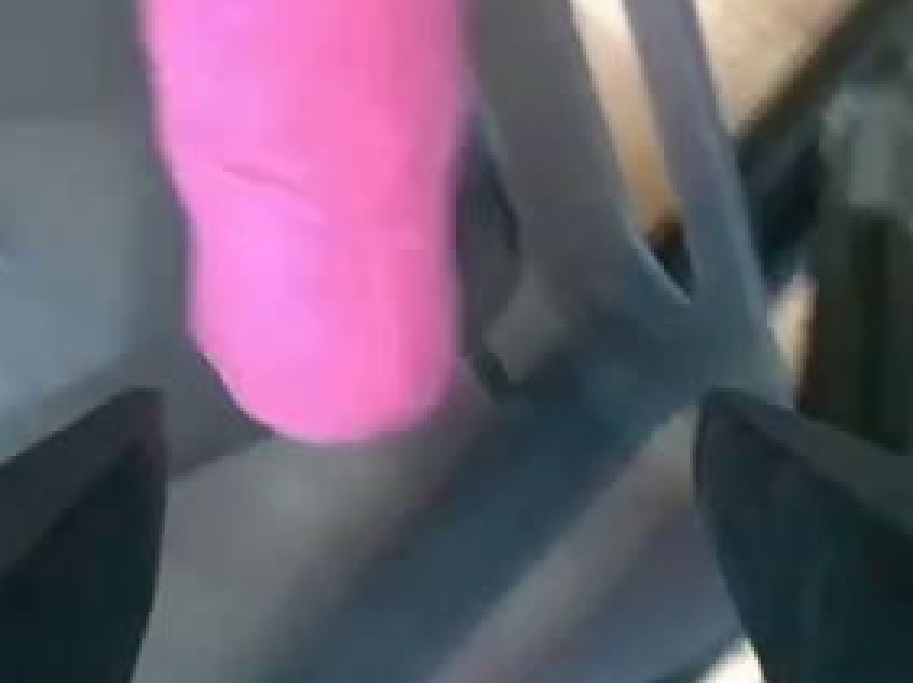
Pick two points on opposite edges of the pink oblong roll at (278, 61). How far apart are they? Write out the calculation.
Physical size ≈ 4.2 cm
Opposite edges: (149, 85), (464, 27)
Apparent size = √((464 - 149)² + (85 - 27)²) = 320 px
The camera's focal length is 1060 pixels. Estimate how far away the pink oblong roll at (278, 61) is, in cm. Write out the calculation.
Depth = focal length × physical size / apparent size = 1060 × 4.2 / 320 = 13.9 cm
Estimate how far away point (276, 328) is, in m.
0.15
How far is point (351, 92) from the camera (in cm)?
13.4
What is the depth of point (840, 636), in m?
0.08
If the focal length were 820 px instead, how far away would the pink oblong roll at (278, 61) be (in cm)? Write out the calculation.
Depth = focal length × physical size / apparent size = 820 × 4.2 / 320 = 10.8 cm
